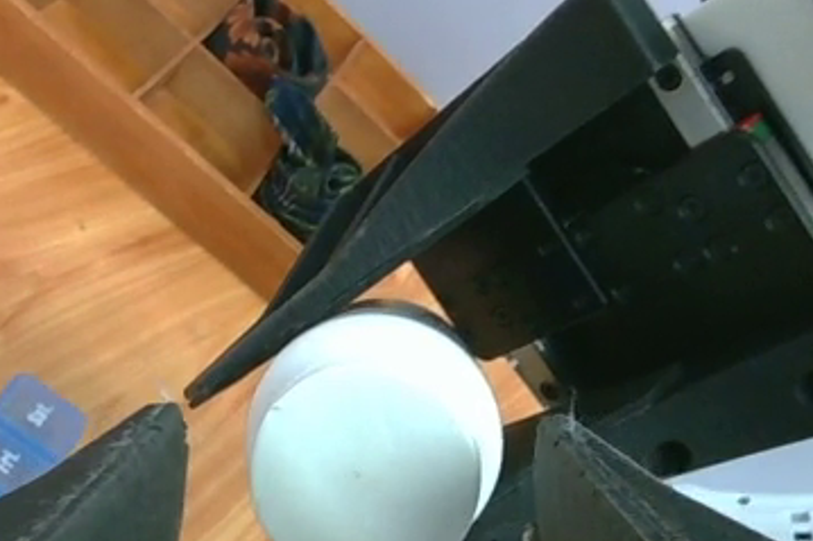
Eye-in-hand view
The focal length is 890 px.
How far sideways must you move the gripper to be aligned with the small white round tablet-like disc? Answer in a sentence.
Answer: The horizontal offset in the image from the tool tip to the small white round tablet-like disc is 3mm to the right.
